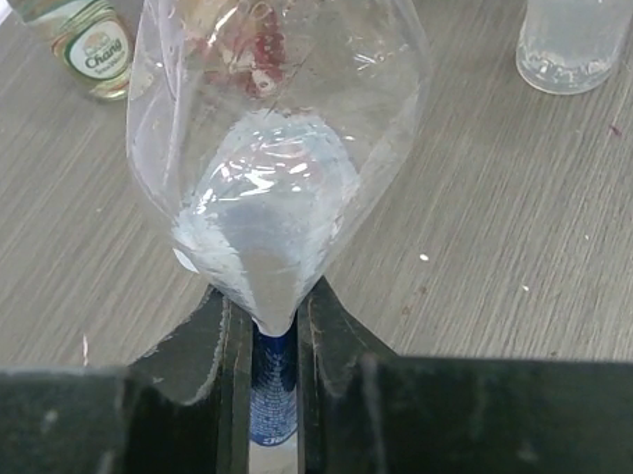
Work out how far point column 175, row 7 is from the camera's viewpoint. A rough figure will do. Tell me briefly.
Point column 175, row 7 lies at roughly 9 cm from the camera.
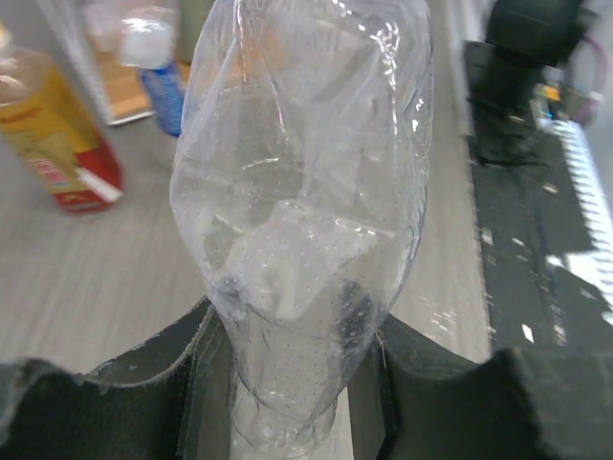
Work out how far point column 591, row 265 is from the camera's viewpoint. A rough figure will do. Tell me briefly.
Point column 591, row 265 lies at roughly 37 cm from the camera.
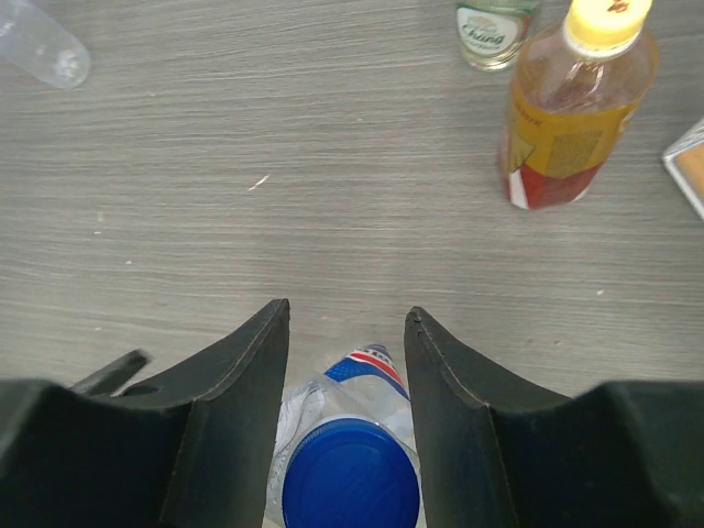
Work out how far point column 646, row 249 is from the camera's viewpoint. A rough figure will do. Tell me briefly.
Point column 646, row 249 lies at roughly 32 cm from the camera.
